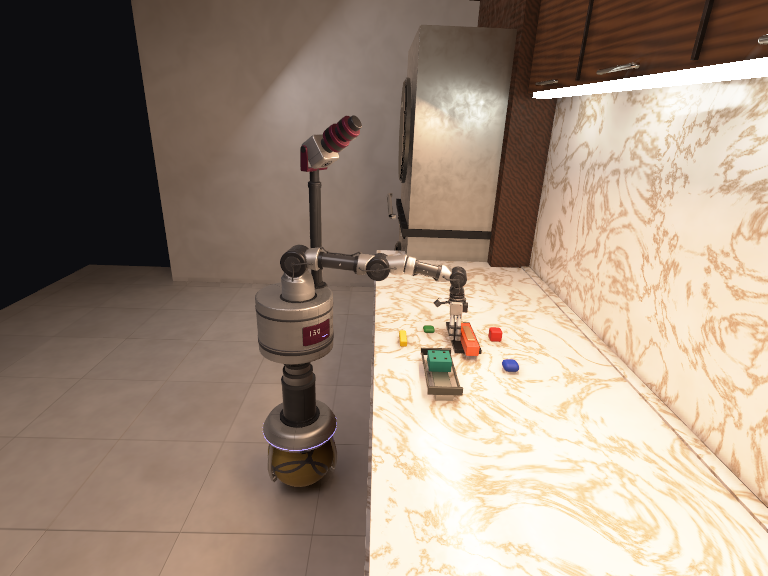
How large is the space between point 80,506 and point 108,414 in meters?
0.735

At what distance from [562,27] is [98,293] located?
4670mm

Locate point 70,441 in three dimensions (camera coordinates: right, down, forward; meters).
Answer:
(-1.800, 0.881, 2.513)

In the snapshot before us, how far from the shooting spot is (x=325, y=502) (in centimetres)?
218.3

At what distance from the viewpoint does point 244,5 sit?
3931 millimetres

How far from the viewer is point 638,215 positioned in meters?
1.668

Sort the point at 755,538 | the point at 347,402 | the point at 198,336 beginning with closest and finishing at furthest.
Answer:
the point at 755,538, the point at 347,402, the point at 198,336

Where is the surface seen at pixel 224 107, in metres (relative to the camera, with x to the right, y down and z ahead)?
(-1.545, -1.748, 4.239)

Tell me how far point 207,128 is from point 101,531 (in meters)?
3.569

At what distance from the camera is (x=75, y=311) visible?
13.404 feet

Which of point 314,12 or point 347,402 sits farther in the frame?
point 314,12

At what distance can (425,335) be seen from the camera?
1.909 meters

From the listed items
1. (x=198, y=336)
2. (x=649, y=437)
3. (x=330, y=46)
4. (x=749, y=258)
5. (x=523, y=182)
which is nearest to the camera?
(x=749, y=258)

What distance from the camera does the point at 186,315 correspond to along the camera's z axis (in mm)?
4093

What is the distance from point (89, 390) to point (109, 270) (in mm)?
2642

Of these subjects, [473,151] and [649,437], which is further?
[473,151]

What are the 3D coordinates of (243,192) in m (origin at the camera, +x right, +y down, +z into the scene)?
(-1.457, -0.990, 4.538)

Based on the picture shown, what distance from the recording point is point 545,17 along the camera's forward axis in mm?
2226

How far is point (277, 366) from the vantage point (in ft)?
10.930

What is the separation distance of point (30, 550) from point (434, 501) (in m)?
1.939

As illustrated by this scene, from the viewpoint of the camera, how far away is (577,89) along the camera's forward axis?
1750 millimetres

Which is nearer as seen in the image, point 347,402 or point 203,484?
point 203,484

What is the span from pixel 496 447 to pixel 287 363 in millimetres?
973
